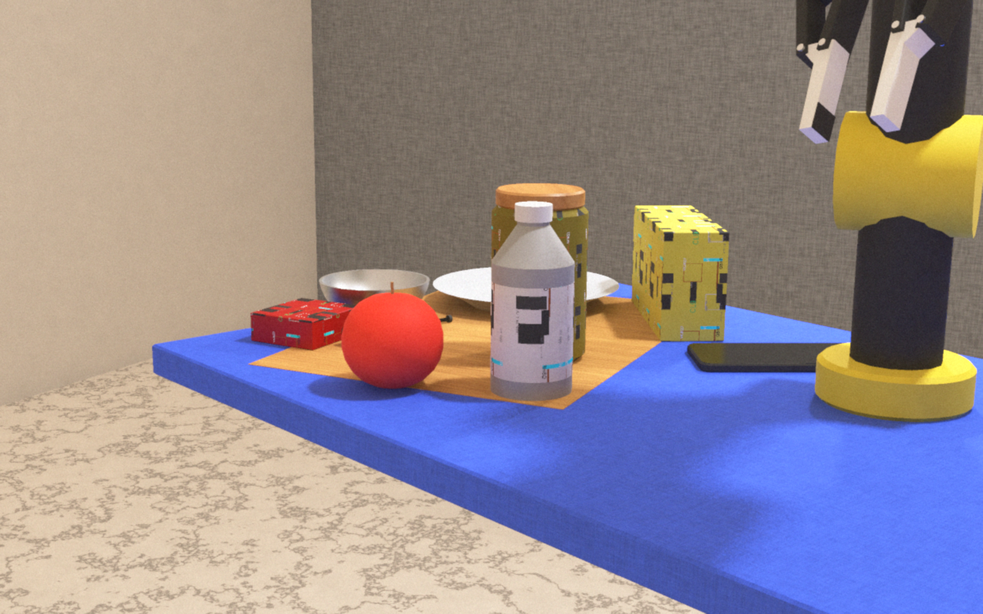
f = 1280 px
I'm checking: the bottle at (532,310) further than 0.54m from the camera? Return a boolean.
true
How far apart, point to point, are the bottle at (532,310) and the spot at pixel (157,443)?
roughly 3.01m
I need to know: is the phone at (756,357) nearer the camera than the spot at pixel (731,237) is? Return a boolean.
true
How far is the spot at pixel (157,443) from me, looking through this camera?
roughly 3.81m
